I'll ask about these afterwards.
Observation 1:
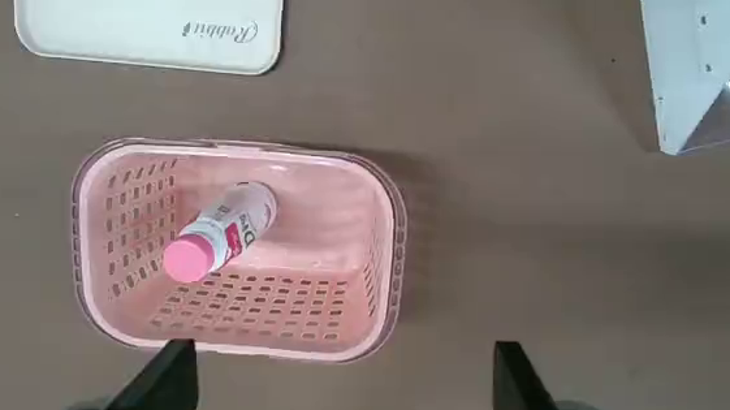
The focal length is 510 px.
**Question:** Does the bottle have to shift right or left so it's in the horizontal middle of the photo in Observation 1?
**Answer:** right

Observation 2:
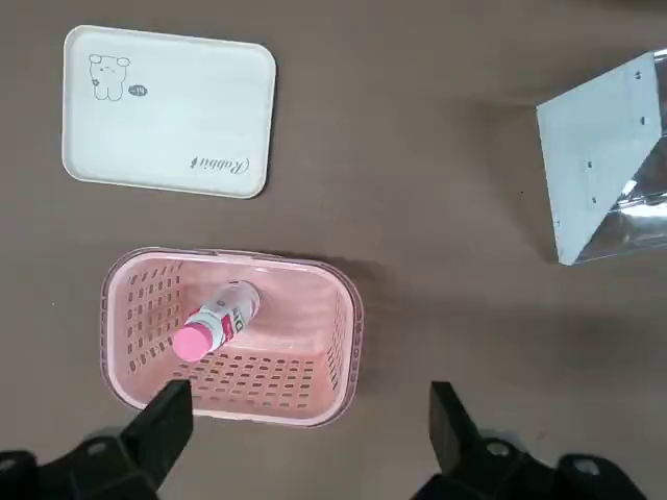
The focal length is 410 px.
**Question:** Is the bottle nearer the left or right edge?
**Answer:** left

